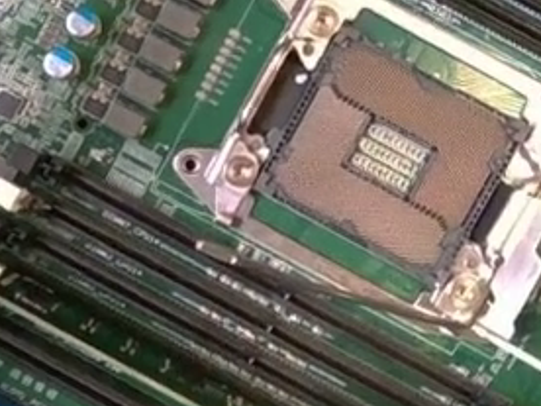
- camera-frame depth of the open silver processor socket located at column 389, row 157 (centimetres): 22.2
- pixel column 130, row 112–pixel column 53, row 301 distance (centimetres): 5.4
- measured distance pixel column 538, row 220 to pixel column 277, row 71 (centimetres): 8.0
